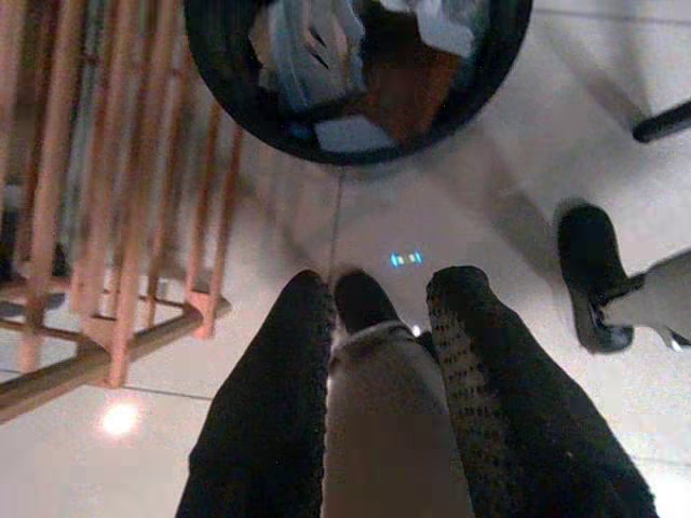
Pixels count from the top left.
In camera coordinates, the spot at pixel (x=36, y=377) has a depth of 0.28 m.
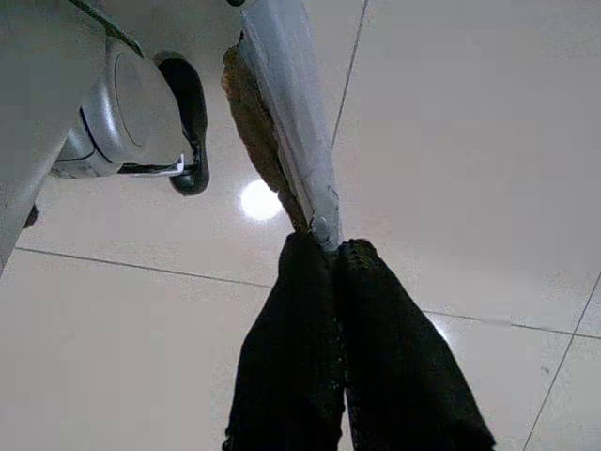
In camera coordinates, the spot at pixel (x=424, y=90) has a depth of 0.57 m.
